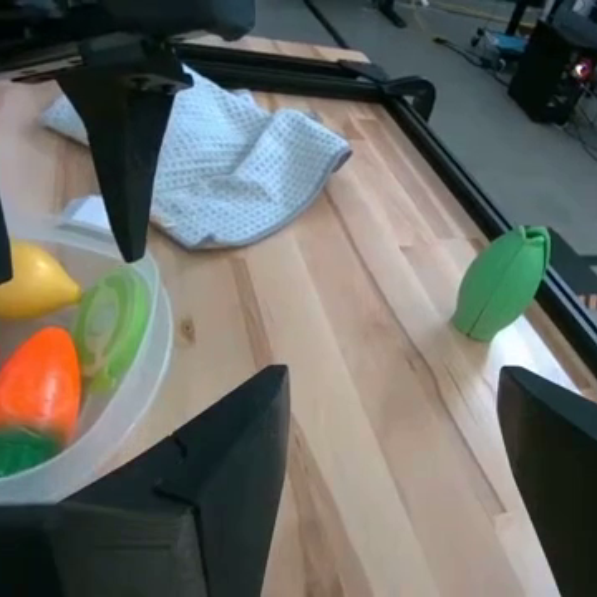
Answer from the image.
how wide would u say the small green lime-like fruit at 509,266 is
I need it in mm.
Answer:
47
how long the small green lime-like fruit at 509,266 is, in mm?
Answer:
92
Tell me which of the carrot and the yellow lemon at 40,291 is more distant from the lens.
Answer:
yellow lemon
